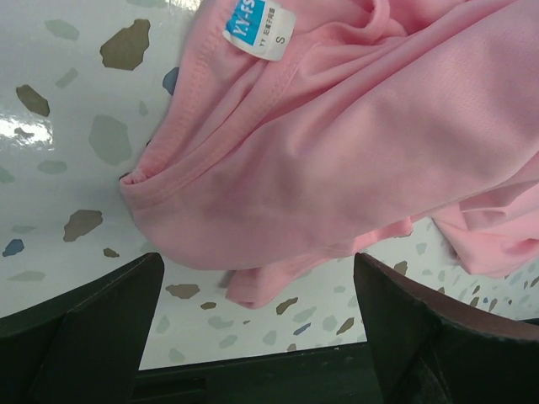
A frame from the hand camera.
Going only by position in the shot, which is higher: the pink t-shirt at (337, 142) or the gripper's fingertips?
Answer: The pink t-shirt at (337, 142)
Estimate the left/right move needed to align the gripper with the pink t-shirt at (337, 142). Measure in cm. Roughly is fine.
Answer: Right by 4 cm
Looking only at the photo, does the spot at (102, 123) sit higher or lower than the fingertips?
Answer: Higher
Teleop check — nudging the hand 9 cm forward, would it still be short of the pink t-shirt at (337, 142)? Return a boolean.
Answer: False
